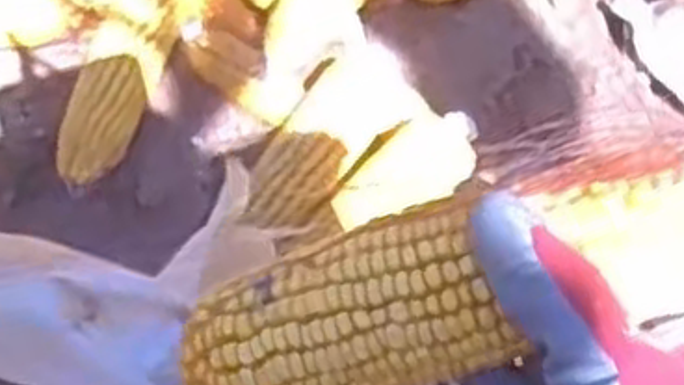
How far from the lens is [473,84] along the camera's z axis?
95.6 centimetres

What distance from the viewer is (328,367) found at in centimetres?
37.5

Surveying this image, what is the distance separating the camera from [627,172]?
13.46 inches

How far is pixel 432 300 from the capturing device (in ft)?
1.173

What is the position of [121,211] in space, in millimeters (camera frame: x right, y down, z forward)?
(-154, 13, 870)

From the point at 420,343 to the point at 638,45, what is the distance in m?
0.691

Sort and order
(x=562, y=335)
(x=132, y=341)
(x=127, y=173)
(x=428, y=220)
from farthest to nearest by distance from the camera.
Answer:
1. (x=127, y=173)
2. (x=132, y=341)
3. (x=428, y=220)
4. (x=562, y=335)

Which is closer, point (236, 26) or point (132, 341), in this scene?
point (132, 341)

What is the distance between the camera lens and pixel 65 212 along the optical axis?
2.805 feet

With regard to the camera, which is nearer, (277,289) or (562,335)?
(562,335)

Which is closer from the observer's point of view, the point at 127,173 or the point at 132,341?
the point at 132,341

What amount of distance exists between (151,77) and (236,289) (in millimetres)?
514

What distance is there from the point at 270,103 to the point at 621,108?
10.59 inches

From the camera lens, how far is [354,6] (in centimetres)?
92.2

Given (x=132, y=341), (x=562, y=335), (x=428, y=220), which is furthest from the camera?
(x=132, y=341)

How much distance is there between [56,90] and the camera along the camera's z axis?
892 millimetres

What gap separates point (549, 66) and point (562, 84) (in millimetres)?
17

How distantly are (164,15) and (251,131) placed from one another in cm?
10.3

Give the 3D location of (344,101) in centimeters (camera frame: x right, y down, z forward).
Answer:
(0.2, -6.5, 89.5)

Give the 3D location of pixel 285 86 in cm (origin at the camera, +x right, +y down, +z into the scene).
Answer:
(-4.0, -7.5, 88.7)

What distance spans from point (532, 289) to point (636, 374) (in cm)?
3.3

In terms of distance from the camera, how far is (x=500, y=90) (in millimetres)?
954

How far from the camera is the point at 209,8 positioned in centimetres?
95.5
